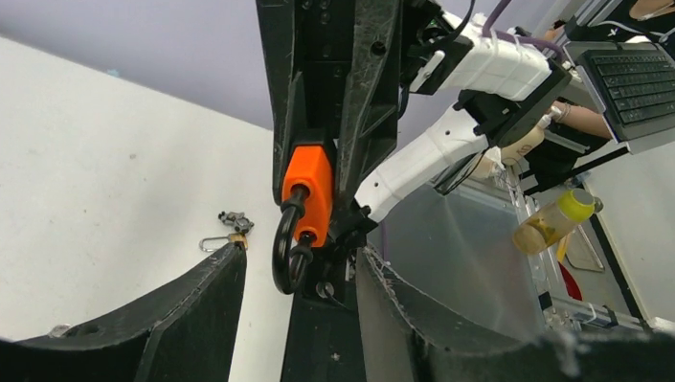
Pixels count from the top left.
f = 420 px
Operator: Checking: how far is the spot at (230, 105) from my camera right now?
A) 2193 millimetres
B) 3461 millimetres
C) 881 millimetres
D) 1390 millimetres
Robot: C) 881 millimetres
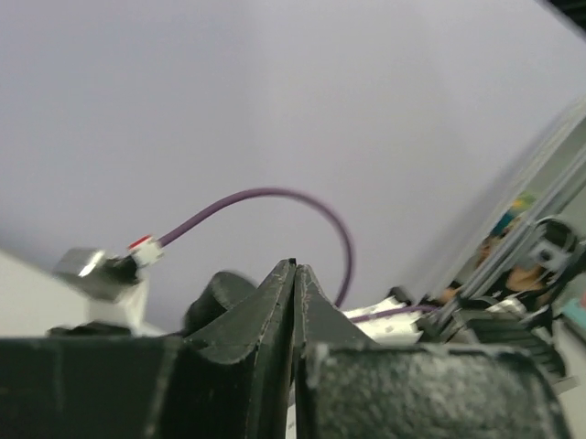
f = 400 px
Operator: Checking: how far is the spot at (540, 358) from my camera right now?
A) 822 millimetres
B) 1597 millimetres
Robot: A) 822 millimetres
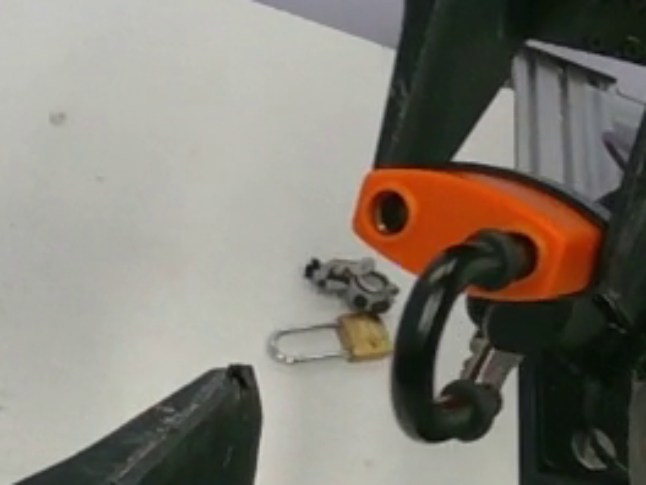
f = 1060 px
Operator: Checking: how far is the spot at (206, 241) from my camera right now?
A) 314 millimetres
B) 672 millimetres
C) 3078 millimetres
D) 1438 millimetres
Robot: B) 672 millimetres
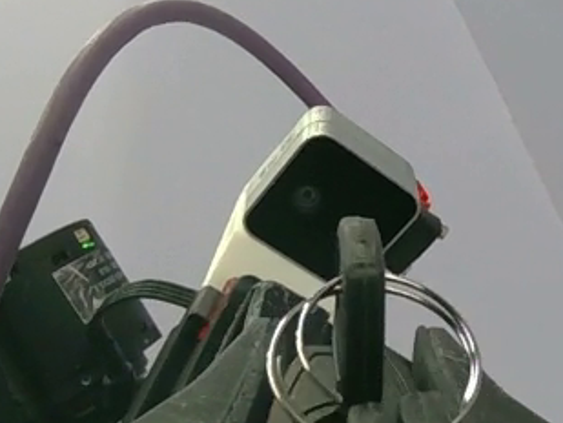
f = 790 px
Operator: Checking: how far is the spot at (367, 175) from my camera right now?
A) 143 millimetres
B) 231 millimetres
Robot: B) 231 millimetres
